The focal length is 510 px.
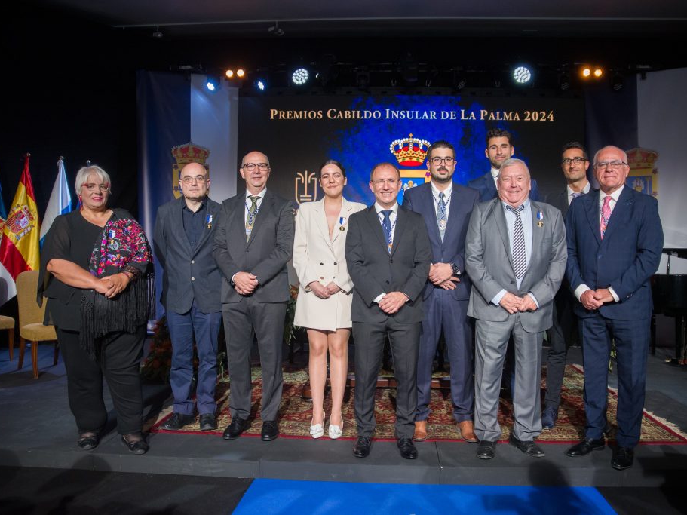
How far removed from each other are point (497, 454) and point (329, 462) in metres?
1.04

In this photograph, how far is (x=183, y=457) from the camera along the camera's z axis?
3128mm

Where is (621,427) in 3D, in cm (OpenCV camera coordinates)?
(168, 103, 307)

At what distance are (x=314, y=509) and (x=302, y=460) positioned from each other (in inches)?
16.1

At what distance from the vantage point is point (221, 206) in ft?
12.1

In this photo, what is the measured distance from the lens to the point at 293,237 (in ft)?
11.6

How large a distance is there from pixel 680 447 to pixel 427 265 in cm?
201

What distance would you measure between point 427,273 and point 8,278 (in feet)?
19.0

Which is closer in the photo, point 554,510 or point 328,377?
point 554,510

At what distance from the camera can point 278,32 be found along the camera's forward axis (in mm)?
7016

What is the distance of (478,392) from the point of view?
3.18m

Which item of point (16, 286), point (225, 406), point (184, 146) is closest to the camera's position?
point (225, 406)

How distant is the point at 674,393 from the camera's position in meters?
4.64

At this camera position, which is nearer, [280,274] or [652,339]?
[280,274]

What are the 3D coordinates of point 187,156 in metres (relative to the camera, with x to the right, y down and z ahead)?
(-2.27, -1.47, 7.51)

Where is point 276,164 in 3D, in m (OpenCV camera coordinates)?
(-0.98, -1.36, 7.48)

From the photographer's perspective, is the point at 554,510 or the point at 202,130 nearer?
the point at 554,510

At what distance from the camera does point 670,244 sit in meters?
7.03

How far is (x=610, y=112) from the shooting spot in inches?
281

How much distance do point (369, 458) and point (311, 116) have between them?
17.9 feet

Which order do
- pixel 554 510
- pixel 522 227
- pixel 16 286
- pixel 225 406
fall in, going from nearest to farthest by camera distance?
pixel 554 510
pixel 522 227
pixel 225 406
pixel 16 286

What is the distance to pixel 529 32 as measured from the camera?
7.19m

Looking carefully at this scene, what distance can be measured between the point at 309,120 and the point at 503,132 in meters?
4.13
